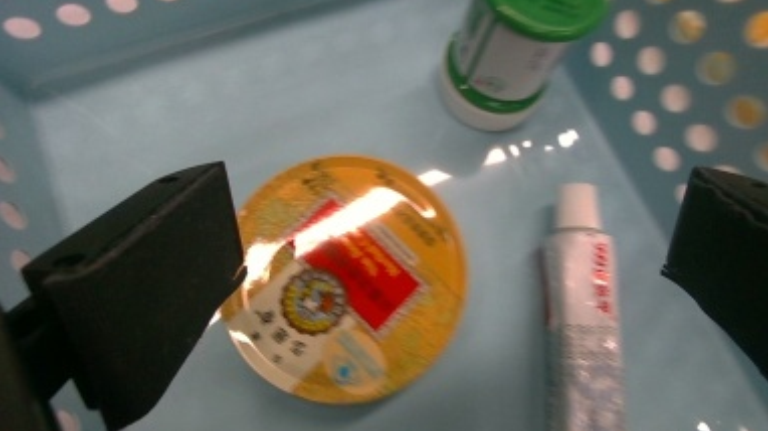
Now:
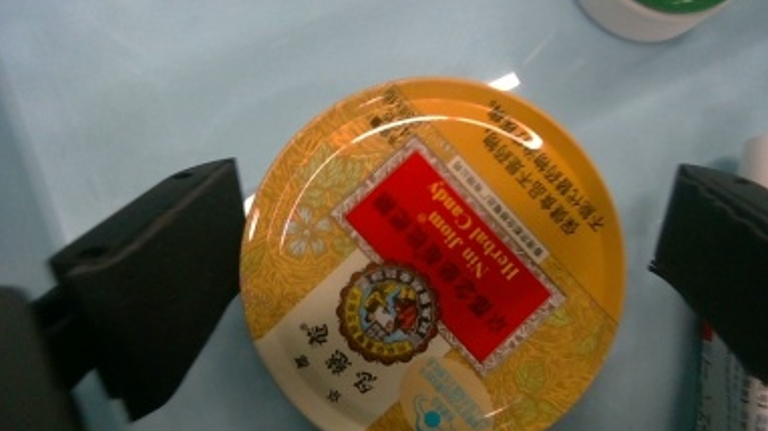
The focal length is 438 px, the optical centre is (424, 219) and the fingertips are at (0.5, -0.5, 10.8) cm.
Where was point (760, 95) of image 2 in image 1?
[573, 162]
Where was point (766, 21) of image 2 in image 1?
[572, 115]
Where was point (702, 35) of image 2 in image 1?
[532, 124]
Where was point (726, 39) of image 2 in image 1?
[548, 126]
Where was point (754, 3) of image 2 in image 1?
[561, 103]
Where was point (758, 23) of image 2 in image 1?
[567, 116]
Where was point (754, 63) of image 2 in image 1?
[568, 142]
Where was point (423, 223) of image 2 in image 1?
[336, 243]
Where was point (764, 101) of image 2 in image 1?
[576, 166]
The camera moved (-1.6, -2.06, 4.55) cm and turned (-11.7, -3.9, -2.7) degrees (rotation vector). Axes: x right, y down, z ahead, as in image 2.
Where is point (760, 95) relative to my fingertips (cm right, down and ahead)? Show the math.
Same point in image 1: (573, 162)
Lens distortion: small
Without the rotation = (573, 162) rotated by (11.7, 3.9, 2.7) degrees = (620, 73)
Parallax in x = 620 - 760 = -140 px
Pixels from centre = 620 - 424 = 196 px
Depth = (focal length * move right - pixels from centre * move ahead) / parallax = (438 * (-1.6) - 196 * 4.55) / (-140) = (-700.8 - 891.8) / (-140) = -1592.6 / (-140) = 11.4 cm
Right of the camera: about 8.9 cm
Down from the camera: about -3.3 cm
Offset = (right, down, depth) - fingertips = (8.9, -3.3, 11.4) - (0.5, -0.5, 10.8) = (8.4, -2.8, 0.6) cm
Between the fingers? no
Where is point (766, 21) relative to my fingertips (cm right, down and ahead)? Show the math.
Same point in image 1: (572, 115)
Lens distortion: small
Without the rotation = (572, 115) rotated by (11.7, 3.9, 2.7) degrees = (626, 19)
Parallax in x = 626 - 766 = -140 px
Pixels from centre = 626 - 424 = 202 px
Depth = (focal length * move right - pixels from centre * move ahead) / parallax = (438 * (-1.6) - 202 * 4.55) / (-140) = (-700.8 - 919.1) / (-140) = -1619.9 / (-140) = 11.6 cm
Right of the camera: about 9.2 cm
Down from the camera: about -5.3 cm
Offset = (right, down, depth) - fingertips = (9.2, -5.3, 11.6) - (0.5, -0.5, 10.8) = (8.7, -4.8, 0.8) cm
Between the fingers? no
